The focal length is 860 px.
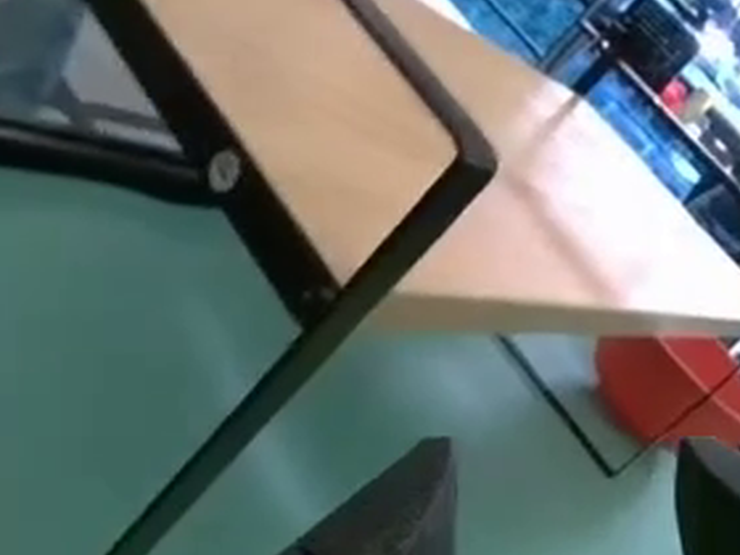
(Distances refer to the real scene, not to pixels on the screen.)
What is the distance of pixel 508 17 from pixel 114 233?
11.185 feet

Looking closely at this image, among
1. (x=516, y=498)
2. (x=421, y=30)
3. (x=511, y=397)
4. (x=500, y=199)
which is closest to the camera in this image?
(x=500, y=199)

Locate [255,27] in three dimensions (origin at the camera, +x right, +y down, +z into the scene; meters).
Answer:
(-0.026, -0.059, 0.211)

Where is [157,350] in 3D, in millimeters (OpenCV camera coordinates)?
(-86, 30, 366)

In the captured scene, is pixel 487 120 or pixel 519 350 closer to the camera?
pixel 487 120

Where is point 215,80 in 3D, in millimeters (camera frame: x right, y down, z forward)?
(-29, -37, 171)

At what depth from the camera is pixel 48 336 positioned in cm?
33.7

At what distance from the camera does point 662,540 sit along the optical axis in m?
0.52

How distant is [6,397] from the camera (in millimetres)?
305

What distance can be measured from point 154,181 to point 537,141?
19.7 cm

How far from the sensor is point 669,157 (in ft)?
10.84

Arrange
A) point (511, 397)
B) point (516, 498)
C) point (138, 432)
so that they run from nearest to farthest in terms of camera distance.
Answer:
point (138, 432) → point (516, 498) → point (511, 397)

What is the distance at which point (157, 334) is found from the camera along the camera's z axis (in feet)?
1.23

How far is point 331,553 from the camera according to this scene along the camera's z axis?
0.07 meters

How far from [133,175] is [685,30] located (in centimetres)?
325.9

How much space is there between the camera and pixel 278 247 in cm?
15.1

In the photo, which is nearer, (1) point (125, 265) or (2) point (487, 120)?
(2) point (487, 120)

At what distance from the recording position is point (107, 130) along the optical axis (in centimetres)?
44.0

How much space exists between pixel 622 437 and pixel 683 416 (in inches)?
1.99

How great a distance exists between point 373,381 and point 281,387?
0.966 ft

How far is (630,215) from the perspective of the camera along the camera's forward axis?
1.264ft

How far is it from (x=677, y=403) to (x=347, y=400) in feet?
0.87

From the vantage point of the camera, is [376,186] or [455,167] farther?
[376,186]
